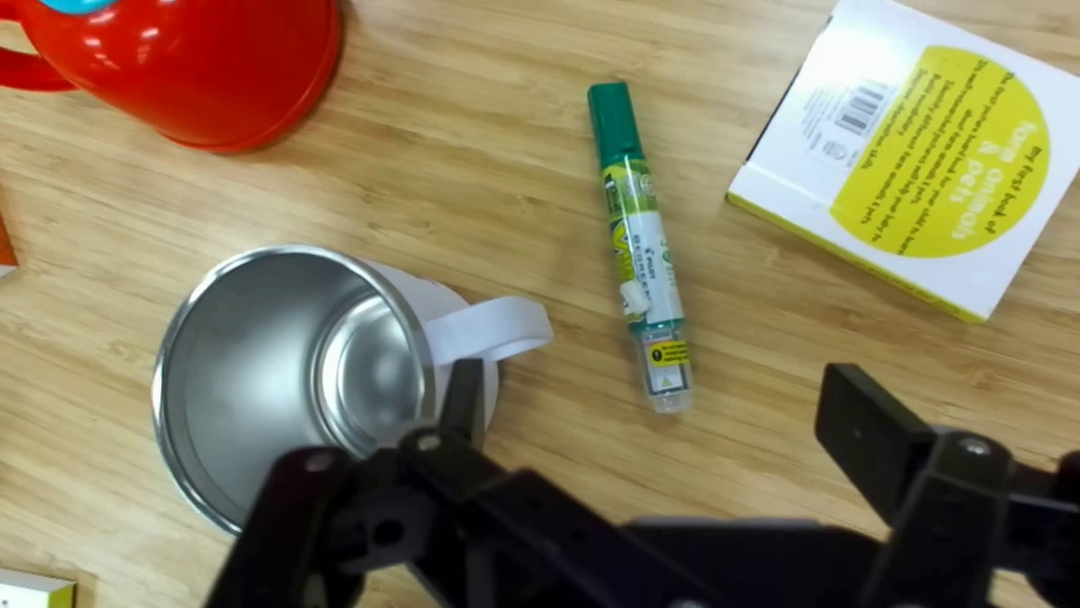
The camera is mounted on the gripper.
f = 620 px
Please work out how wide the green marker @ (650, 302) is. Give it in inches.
I'd put it at 0.8 in.
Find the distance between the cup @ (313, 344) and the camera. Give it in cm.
Roughly 27.0 cm from the viewpoint.
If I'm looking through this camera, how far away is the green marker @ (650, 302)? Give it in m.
I'd estimate 0.238 m.
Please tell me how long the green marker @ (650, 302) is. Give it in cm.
Probably 13.6 cm.
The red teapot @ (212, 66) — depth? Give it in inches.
Depth: 9.4 in.
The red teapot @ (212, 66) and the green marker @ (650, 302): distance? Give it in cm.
approx 19.2 cm
